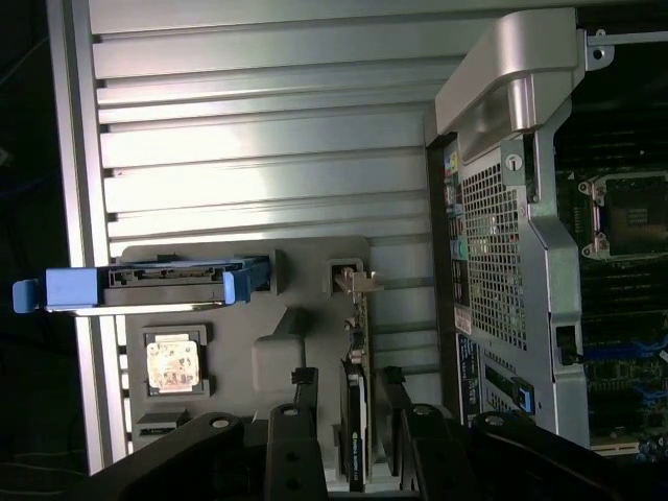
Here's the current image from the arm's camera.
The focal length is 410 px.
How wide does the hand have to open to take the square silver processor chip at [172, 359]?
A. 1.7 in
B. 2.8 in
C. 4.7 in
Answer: A
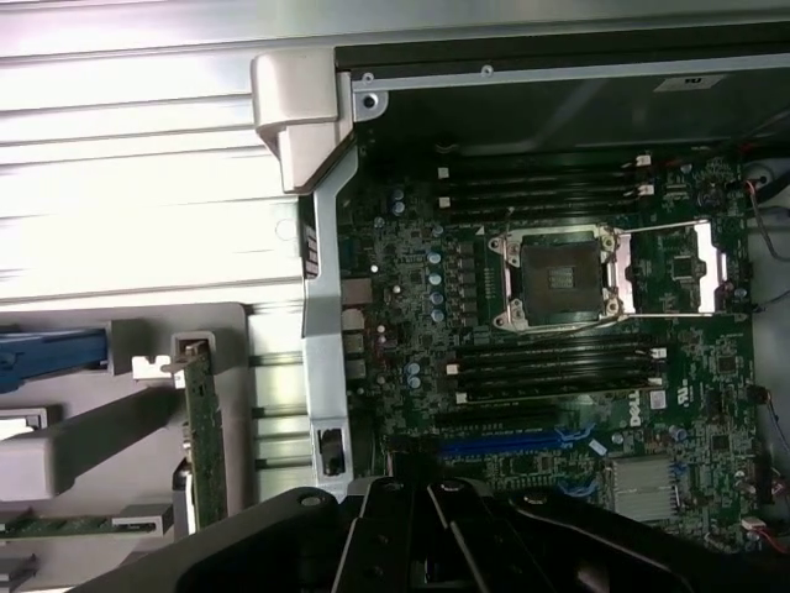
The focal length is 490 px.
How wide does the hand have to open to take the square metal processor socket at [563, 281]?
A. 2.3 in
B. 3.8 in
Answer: A
